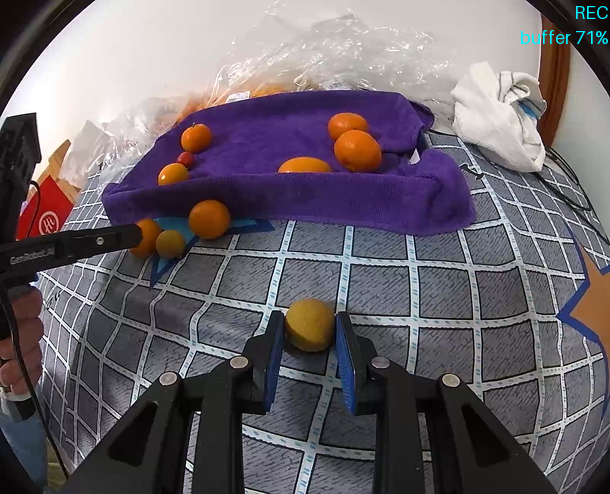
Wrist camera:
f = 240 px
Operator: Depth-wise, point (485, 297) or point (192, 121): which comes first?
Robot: Point (485, 297)
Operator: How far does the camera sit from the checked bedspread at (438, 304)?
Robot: ~4.8in
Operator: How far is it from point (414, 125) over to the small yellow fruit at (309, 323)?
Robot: ~8.2in
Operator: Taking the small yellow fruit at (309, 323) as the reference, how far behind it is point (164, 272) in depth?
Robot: ~2.3in
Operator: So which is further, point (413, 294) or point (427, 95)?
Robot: Point (427, 95)
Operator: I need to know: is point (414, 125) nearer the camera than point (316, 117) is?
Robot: Yep
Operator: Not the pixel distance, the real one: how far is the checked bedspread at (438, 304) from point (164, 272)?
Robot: ~7.8in
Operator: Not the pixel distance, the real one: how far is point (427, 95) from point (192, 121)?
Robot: ~15.0in
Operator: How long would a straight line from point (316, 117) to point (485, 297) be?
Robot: ~11.0in
